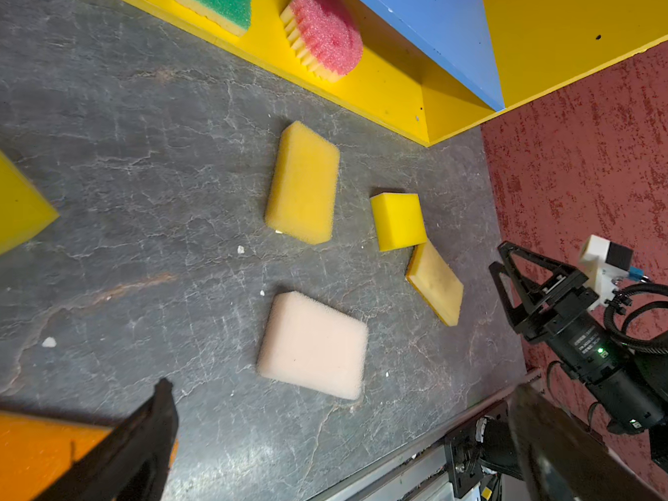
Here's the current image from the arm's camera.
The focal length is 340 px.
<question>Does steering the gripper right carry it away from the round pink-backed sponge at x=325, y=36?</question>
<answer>yes</answer>
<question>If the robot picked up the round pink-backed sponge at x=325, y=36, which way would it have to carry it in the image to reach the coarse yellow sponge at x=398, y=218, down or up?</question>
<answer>down</answer>
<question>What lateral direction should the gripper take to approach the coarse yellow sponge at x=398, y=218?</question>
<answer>right</answer>
